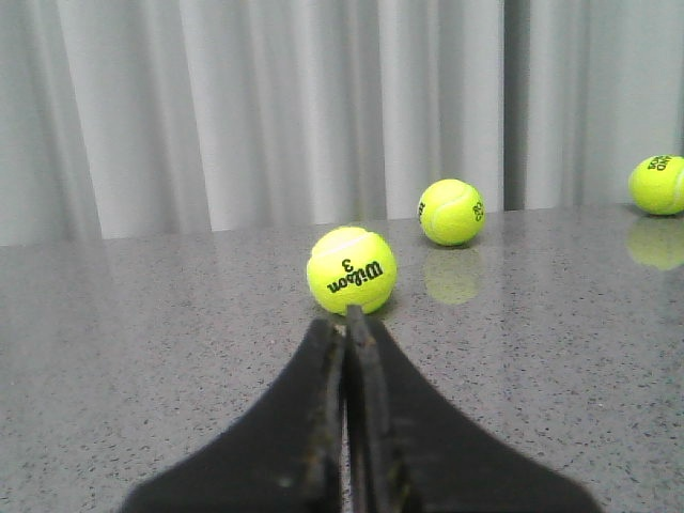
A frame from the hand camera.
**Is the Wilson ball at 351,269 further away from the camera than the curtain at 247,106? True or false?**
false

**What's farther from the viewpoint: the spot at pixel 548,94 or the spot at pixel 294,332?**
the spot at pixel 548,94

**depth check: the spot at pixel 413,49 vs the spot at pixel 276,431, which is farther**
the spot at pixel 413,49

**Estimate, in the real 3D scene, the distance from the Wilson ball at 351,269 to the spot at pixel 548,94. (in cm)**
40.2 cm

